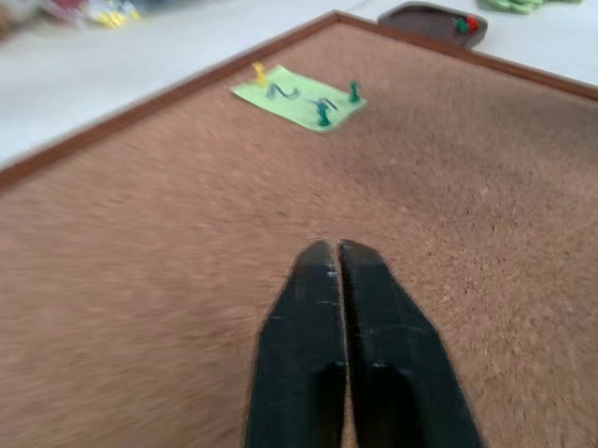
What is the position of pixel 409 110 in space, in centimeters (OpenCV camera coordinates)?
(7.3, -7.5, 23.9)

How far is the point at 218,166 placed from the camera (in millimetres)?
198

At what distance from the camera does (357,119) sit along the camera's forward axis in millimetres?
232

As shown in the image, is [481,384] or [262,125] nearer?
[481,384]

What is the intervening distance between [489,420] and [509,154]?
0.495 ft

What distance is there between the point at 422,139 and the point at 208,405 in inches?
7.08

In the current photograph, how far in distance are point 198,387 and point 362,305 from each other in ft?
0.265

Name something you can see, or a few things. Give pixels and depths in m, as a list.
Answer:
- small dark tray [434,20]: 0.371 m
- yellow pushpin [259,69]: 0.275 m

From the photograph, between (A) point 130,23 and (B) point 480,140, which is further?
(A) point 130,23

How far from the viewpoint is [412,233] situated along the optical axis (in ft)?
0.559

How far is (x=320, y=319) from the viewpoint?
0.068m

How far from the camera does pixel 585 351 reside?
138mm

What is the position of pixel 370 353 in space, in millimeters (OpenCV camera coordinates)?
(12, 21, 61)

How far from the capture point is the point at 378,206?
7.12 inches

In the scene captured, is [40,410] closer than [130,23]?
Yes

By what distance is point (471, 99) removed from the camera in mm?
253

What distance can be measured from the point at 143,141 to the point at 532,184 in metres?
0.219

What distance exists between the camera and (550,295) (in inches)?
6.04
